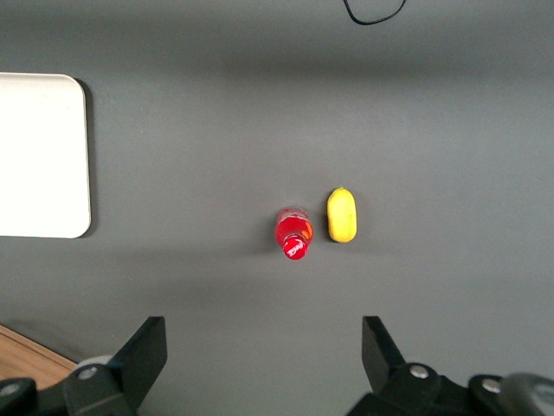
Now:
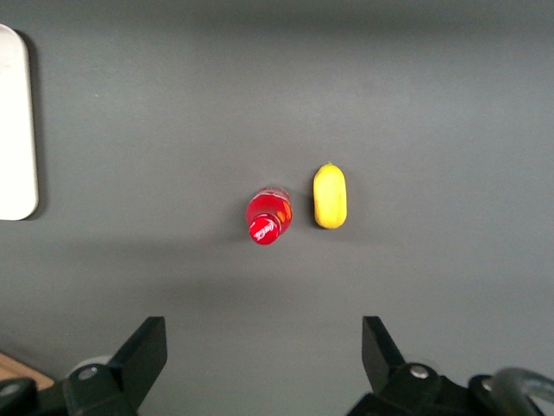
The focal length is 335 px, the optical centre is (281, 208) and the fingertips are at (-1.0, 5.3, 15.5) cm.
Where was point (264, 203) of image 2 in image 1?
[292, 225]
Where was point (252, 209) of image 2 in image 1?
[282, 230]
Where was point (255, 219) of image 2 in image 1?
[288, 240]
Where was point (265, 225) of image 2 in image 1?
[296, 244]
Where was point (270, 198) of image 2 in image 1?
[296, 220]
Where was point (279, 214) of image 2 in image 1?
[303, 233]
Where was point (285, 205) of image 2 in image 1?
[307, 225]
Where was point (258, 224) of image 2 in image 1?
[291, 244]
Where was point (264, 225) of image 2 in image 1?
[295, 244]
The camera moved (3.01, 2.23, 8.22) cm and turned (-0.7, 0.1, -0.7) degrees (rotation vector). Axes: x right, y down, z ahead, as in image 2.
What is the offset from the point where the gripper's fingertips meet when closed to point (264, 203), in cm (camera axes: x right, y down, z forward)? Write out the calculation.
Same point in image 1: (292, 225)
Lens distortion: small
With the camera's turn undone = (292, 225) rotated by (0.7, -0.1, 0.7) degrees = (291, 221)
Parallax in x = 291 - 264 = 27 px
Pixels from centre = 291 - 281 = 10 px
Depth = (focal length · move right - pixels from centre · move ahead) / parallax = (335 · 3.01 - 10 · 8.22) / 27 = (1008.35 - 82.2) / 27 = 926.15 / 27 = 34.3 cm
Right of the camera = (x - centre x) · depth / focal length = (264 - 281) · 34.3 / 335 = -1.7 cm
Down from the camera = (y - centre y) · depth / focal length = (203 - 208) · 34.3 / 335 = -0.5 cm
Offset = (right, down, depth) - fingertips = (-1.7, -0.5, 34.3) - (-1.0, 5.3, 15.5) = (-0.7, -5.8, 18.8) cm
Between the fingers? no
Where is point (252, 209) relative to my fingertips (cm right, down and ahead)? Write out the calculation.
Same point in image 1: (282, 230)
Lens distortion: small
With the camera's turn undone = (282, 230) rotated by (0.7, -0.1, 0.7) degrees = (281, 226)
Parallax in x = 281 - 252 = 29 px
Pixels from centre = 281 - 281 = 0 px
Depth = (focal length · move right - pixels from centre · move ahead) / parallax = (335 · 3.01 - 0 · 8.22) / 29 = (1008.35 - 0) / 29 = 1008.35 / 29 = 34.8 cm
Right of the camera = (x - centre x) · depth / focal length = (252 - 281) · 34.8 / 335 = -3.0 cm
Down from the camera = (y - centre y) · depth / focal length = (209 - 208) · 34.8 / 335 = 0.1 cm
Offset = (right, down, depth) - fingertips = (-3.0, 0.1, 34.8) - (-1.0, 5.3, 15.5) = (-2.0, -5.2, 19.3) cm
Between the fingers? no
